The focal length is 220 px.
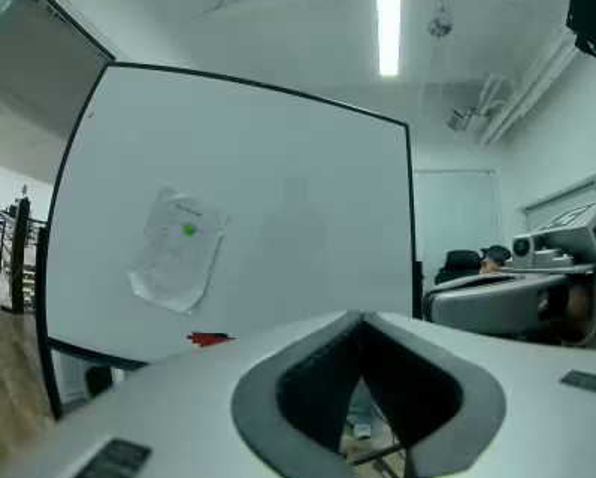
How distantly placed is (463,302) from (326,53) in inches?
123.44

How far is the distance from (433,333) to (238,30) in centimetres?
324.7

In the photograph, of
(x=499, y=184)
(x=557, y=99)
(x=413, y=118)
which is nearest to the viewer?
(x=557, y=99)

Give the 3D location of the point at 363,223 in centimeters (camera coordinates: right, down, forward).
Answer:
(20.5, -4.7, 68.9)

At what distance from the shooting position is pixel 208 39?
2112 mm

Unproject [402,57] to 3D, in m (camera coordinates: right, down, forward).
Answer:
(1.116, -2.111, 1.891)

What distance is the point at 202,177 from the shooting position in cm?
61.4

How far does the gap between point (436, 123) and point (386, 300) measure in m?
3.24

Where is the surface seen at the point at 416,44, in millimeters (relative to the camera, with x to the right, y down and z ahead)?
(1185, -2138, 1661)

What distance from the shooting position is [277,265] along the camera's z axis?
0.63 meters

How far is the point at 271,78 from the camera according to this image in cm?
278.7

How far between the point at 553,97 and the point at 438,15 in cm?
187.7

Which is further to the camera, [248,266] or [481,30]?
[481,30]

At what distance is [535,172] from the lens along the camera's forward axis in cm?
174.2

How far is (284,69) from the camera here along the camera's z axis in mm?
2599

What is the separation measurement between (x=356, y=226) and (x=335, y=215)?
7.5 centimetres

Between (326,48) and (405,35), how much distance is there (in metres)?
0.98

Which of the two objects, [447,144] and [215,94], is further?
[447,144]

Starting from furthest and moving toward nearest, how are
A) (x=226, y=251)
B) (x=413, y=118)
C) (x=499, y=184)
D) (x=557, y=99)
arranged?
1. (x=413, y=118)
2. (x=499, y=184)
3. (x=557, y=99)
4. (x=226, y=251)

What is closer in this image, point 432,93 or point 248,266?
point 248,266

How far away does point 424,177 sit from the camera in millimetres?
2617

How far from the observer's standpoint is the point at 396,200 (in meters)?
0.72

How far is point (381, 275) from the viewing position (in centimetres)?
68.6
